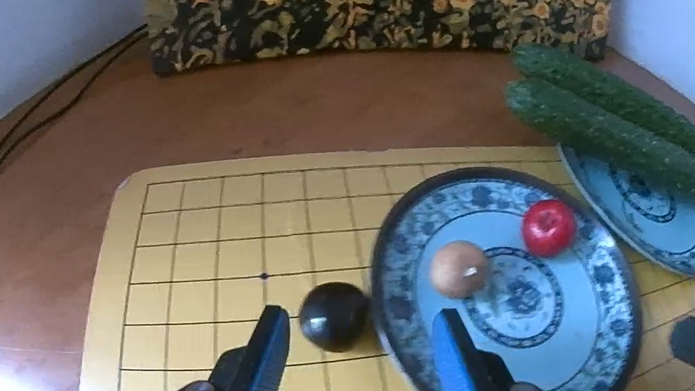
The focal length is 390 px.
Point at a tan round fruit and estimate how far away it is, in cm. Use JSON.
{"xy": [459, 269], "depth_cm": 16.0}
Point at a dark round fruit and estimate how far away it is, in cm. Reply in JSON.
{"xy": [335, 316], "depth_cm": 14.8}
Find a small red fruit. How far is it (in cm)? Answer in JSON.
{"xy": [548, 227], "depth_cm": 17.5}
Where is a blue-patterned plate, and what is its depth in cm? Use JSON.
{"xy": [598, 355], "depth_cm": 15.8}
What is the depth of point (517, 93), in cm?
21.7
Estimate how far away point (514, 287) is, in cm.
18.3
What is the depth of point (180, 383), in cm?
14.5
